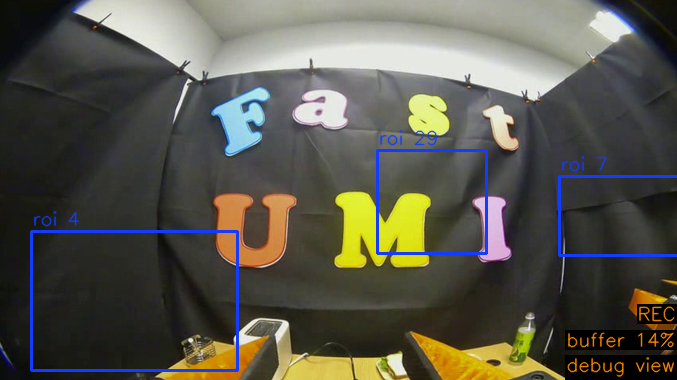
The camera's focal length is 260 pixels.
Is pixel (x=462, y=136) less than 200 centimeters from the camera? Yes.
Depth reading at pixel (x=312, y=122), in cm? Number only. 95.0
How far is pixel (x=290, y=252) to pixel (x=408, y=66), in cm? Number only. 120.9
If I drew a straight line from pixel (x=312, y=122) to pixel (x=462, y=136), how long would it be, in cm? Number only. 60.4
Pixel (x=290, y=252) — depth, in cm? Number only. 81.5
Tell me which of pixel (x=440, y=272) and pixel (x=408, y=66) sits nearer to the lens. pixel (x=440, y=272)
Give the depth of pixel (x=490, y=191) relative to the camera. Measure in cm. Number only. 86.0
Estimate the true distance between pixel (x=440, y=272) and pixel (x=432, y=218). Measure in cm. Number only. 21.7
